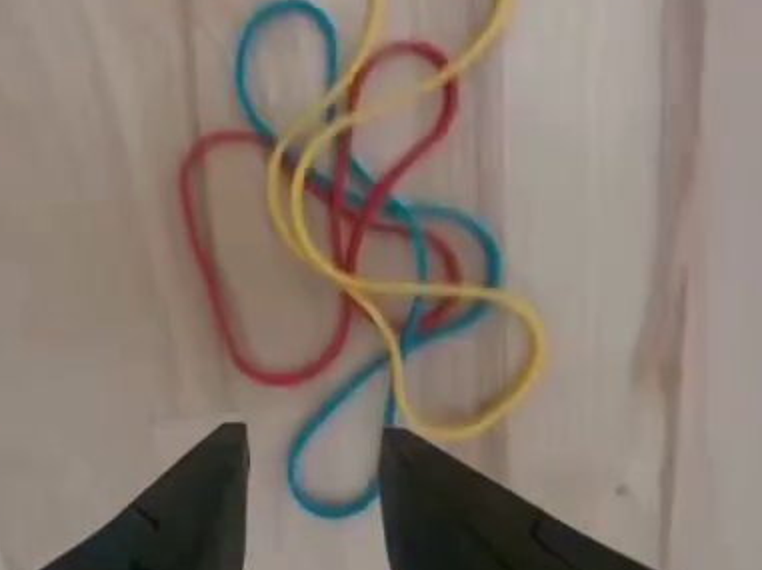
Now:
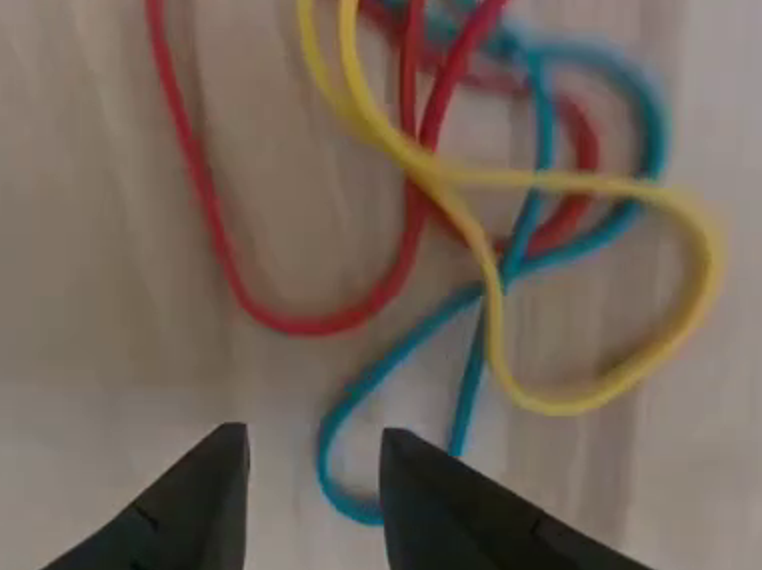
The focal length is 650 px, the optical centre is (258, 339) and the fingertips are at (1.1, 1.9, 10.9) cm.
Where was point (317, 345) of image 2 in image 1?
[285, 391]
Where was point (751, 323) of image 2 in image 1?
[574, 380]
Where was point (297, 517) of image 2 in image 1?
[276, 515]
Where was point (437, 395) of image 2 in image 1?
[366, 427]
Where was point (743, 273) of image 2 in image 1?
[562, 347]
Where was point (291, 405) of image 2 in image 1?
[269, 433]
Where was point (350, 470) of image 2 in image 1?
[310, 477]
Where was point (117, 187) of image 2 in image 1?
[157, 291]
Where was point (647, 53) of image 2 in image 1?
[484, 213]
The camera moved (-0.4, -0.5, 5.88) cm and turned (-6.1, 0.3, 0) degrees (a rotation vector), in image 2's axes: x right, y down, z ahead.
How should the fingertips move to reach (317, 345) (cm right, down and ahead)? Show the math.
Same point in image 1: (285, 391)
Lens distortion: small
With the camera's turn undone = (285, 391) rotated by (6.1, -0.3, 0) degrees = (282, 322)
Parallax in x = 282 - 317 = -35 px
Pixels from centre = 282 - 258 = 24 px
Depth = (focal length * move right - pixels from centre * move ahead) / parallax = (650 * (-0.4) - 24 * 5.88) / (-35) = (-260 - 141.12) / (-35) = -401.12 / (-35) = 11.5 cm
Right of the camera = (x - centre x) * depth / focal length = (317 - 258) * 11.5 / 650 = 1.0 cm
Down from the camera = (y - centre y) * depth / focal length = (345 - 339) * 11.5 / 650 = 0.1 cm
Offset = (right, down, depth) - fingertips = (1.0, 0.1, 11.5) - (1.1, 1.9, 10.9) = (-0.1, -1.8, 0.6) cm
If I closed now, would that point be between the fingertips? maybe
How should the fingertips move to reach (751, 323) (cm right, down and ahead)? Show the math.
Same point in image 1: (574, 380)
Lens distortion: small
With the camera's turn undone = (574, 380) rotated by (6.1, -0.3, 0) degrees = (569, 311)
Parallax in x = 569 - 751 = -182 px
Pixels from centre = 569 - 258 = 311 px
Depth = (focal length * move right - pixels from centre * move ahead) / parallax = (650 * (-0.4) - 311 * 5.88) / (-182) = (-260 - 1828.68) / (-182) = -2088.68 / (-182) = 11.5 cm
Right of the camera = (x - centre x) * depth / focal length = (751 - 258) * 11.5 / 650 = 8.7 cm
Down from the camera = (y - centre y) * depth / focal length = (323 - 339) * 11.5 / 650 = -0.3 cm
Offset = (right, down, depth) - fingertips = (8.7, -0.3, 11.5) - (1.1, 1.9, 10.9) = (7.6, -2.2, 0.6) cm
If I closed now, would that point be between the fingertips? no
